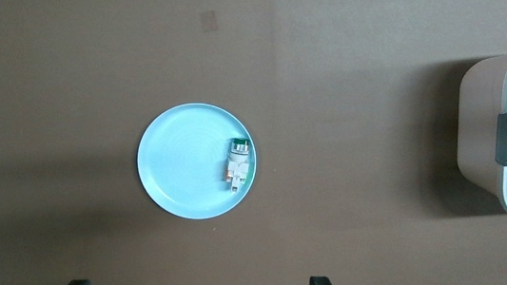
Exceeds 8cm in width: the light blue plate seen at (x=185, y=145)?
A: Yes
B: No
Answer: A
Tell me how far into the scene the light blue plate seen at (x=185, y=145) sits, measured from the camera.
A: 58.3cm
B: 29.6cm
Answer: A
